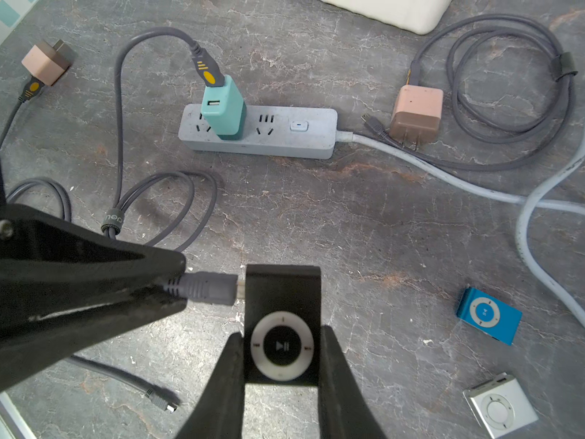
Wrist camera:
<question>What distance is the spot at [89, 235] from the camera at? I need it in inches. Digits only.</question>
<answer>3.7</answer>
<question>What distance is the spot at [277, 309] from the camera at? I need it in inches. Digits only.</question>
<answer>3.4</answer>
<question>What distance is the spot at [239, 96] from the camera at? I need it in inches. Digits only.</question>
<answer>9.5</answer>
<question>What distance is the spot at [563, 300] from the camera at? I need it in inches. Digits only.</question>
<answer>8.8</answer>
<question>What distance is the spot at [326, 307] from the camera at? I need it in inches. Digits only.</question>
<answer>9.6</answer>
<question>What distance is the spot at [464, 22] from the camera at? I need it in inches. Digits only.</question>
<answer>11.4</answer>
